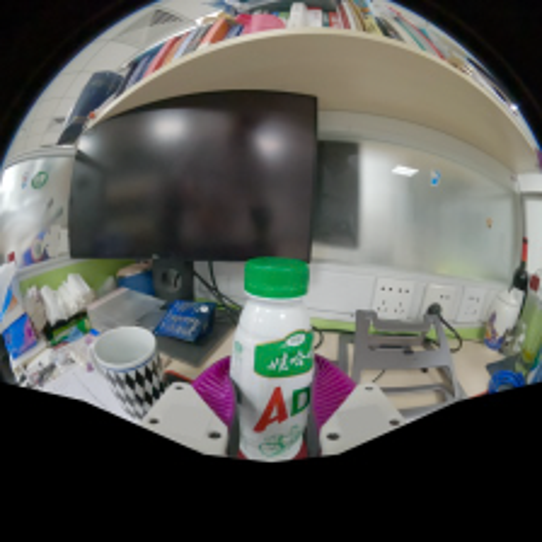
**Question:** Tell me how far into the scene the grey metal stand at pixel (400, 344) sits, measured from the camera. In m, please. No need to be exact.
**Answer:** 0.31 m.

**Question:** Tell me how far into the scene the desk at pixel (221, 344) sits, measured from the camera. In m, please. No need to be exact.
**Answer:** 0.37 m.

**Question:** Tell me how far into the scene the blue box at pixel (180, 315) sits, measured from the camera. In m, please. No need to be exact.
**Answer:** 0.37 m.

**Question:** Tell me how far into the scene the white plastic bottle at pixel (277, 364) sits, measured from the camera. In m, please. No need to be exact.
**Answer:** 0.09 m.

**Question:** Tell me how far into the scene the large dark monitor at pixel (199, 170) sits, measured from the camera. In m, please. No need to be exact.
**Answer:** 0.31 m.

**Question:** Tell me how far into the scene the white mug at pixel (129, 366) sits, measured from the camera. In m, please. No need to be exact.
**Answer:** 0.14 m.

